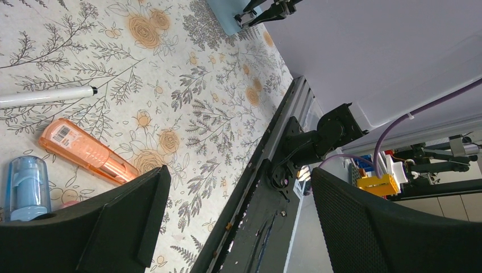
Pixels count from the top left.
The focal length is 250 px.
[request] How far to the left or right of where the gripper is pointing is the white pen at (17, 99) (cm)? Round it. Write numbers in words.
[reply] left sixteen centimetres
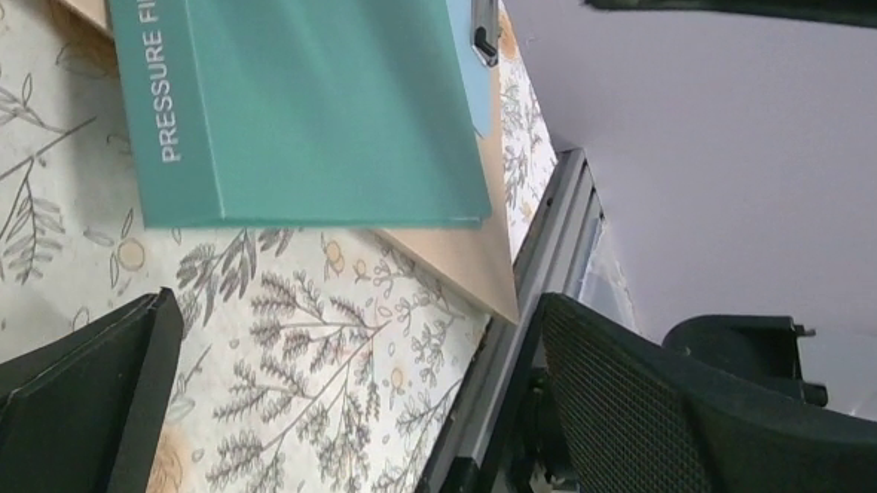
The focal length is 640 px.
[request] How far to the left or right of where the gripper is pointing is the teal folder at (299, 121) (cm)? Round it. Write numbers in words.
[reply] left two centimetres
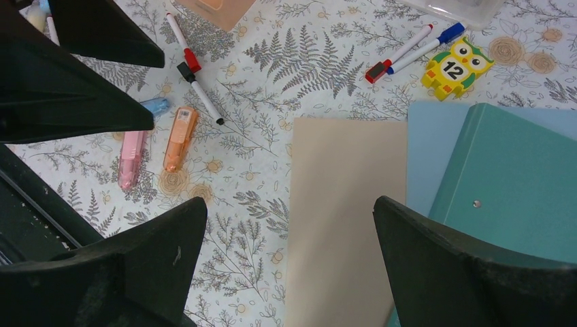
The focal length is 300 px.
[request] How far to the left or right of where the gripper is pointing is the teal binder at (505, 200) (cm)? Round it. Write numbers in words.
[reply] right twenty-two centimetres
